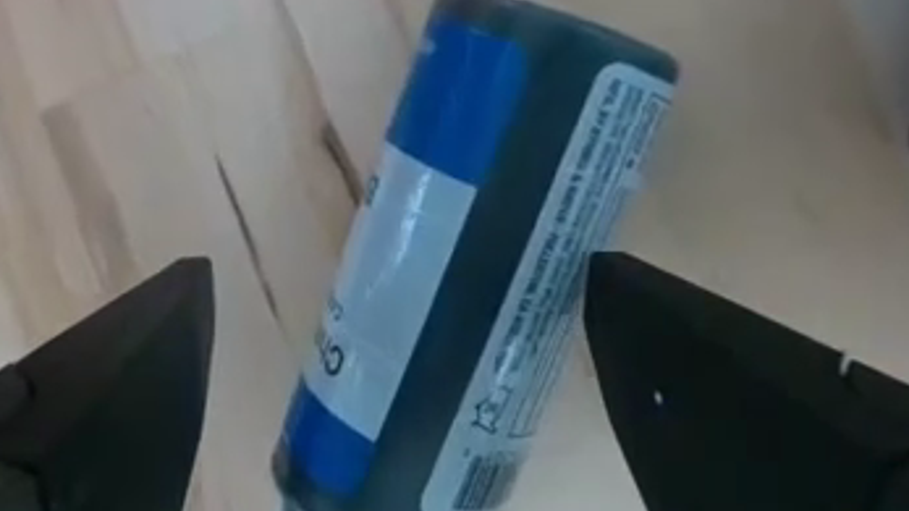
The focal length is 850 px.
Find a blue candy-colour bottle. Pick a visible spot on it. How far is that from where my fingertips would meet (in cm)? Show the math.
Where the fingertips would meet: at (411, 293), depth: about 11.0 cm
Blue candy-colour bottle: at (472, 281), depth: about 10.4 cm
Ahead = object depth - fingertip depth = 10.4 - 11.0 = -0.6 cm
Right of the fingertips: about 0.7 cm
Down from the fingertips: about -0.2 cm
Straight-line distance = sqrt(ahead^2 + right^2 + down^2) = sqrt((-0.6)^2 + 0.7^2 + (-0.2)^2) = 0.9 cm
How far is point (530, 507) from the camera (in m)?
0.142
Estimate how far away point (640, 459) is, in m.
0.093
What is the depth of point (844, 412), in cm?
6.5
